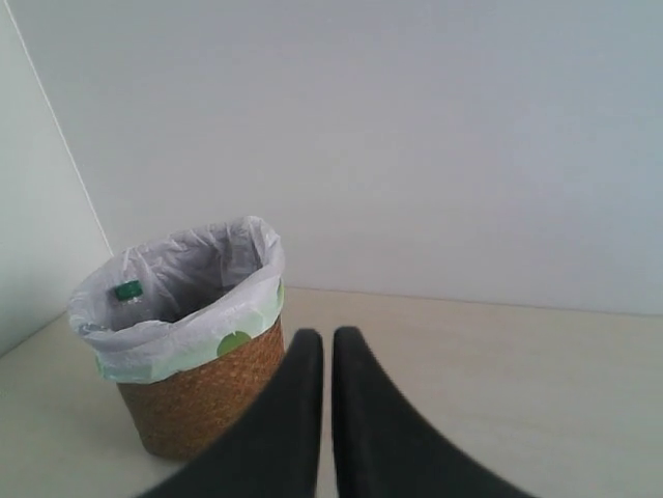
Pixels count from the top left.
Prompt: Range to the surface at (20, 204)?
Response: Its depth is about 0.989 m.

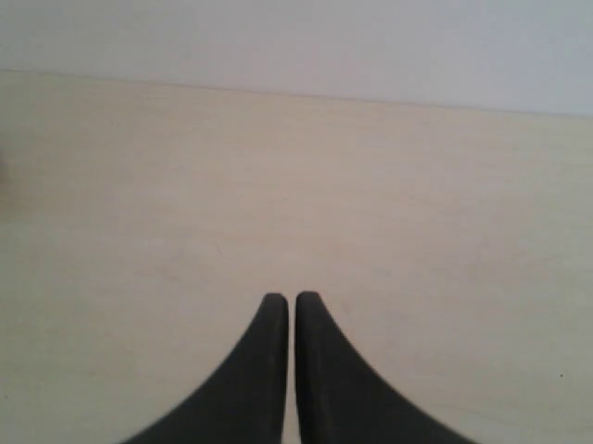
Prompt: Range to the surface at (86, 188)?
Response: Its depth is about 0.468 m.

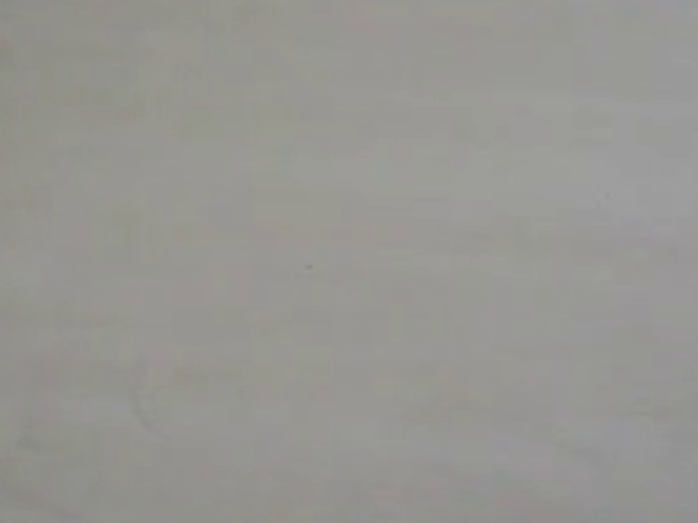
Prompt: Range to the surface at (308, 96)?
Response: Its depth is about 0.572 m.

